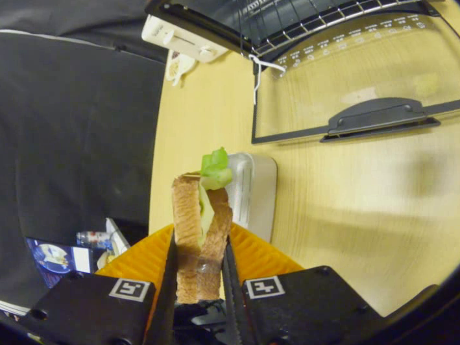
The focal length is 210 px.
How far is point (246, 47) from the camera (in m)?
0.205
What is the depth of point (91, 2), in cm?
51.7
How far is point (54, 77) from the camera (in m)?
0.721
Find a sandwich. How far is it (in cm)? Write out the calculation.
Position in the image: (198, 242)
Edges: (174, 225), (230, 225)
Apparent size = 230 - 174 = 56 px
True size ≈ 3.0 cm
Distance from the camera = focal length * true size / apparent size = 210 * 3.0 / 56 = 11.2 cm
